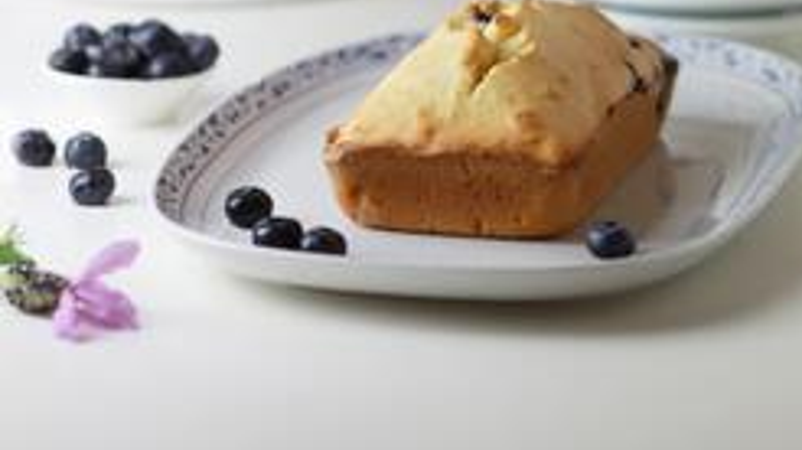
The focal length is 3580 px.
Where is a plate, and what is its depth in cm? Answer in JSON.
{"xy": [656, 203], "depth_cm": 158.1}
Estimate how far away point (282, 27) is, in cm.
192.8
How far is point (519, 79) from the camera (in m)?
1.55
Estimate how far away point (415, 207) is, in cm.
152.7
